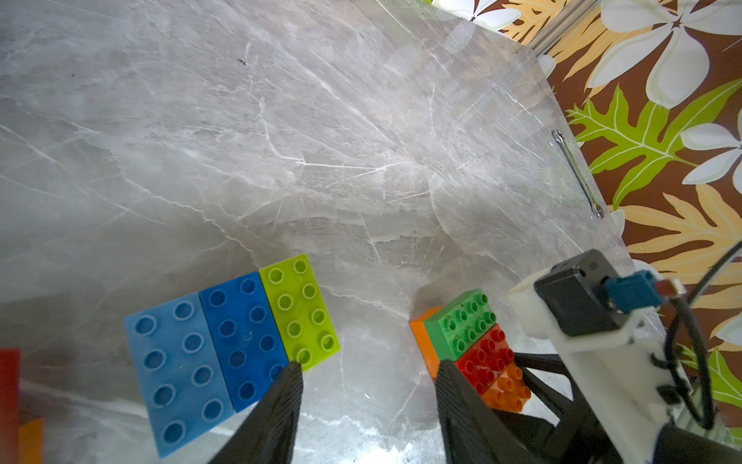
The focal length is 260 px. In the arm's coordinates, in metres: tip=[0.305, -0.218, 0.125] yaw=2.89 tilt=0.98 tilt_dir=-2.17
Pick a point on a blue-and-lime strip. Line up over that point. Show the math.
Blue-and-lime strip: pixel (225, 345)
Spot straight below the gripper: (313, 367)
Error right in the image ≈ -0.049 m
Error up in the image ≈ 0.010 m
Image right, in the arm's axes = (cos(yaw), sin(yaw)) = (cos(2.89), sin(2.89)) = (-0.969, 0.249)
Image up, in the arm's axes = (-sin(yaw), cos(yaw)) = (-0.249, -0.969)
Move = error right × image right + error up × image up = -0.049 × (-0.969, 0.249) + 0.010 × (-0.249, -0.969) = (0.045, -0.022) m
New position = tip + move = (0.305, -0.218) + (0.045, -0.022) = (0.350, -0.240) m
Distance to move = √(0.045² + (-0.022)²) = 0.050 m
Lined up before the move (within 0.02 m)? 0.050 ≥ 0.02, so no
